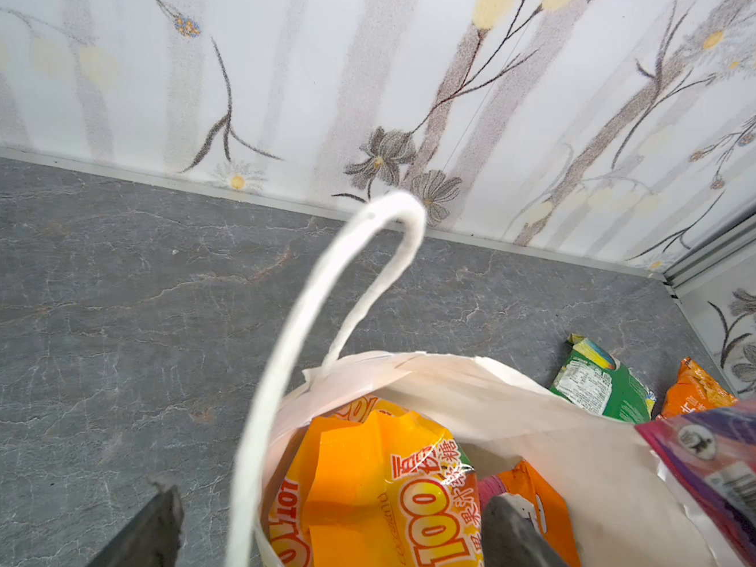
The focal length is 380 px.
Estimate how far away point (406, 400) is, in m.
0.211
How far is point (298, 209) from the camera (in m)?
0.552
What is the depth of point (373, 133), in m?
0.506
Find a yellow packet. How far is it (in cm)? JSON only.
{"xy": [393, 497], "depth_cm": 21.1}
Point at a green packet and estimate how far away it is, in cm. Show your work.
Position in the image: (595, 383)
Opposite edges: (565, 362), (651, 410)
Span in pixels = sqrt((651 - 565)^2 + (410 - 362)^2) = 98 px
True span ≈ 12.6 cm
Distance from the camera = focal length * true span / span in pixels = 380 * 12.6 / 98 = 48.9 cm
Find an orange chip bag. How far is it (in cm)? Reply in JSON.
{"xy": [698, 392], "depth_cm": 55.5}
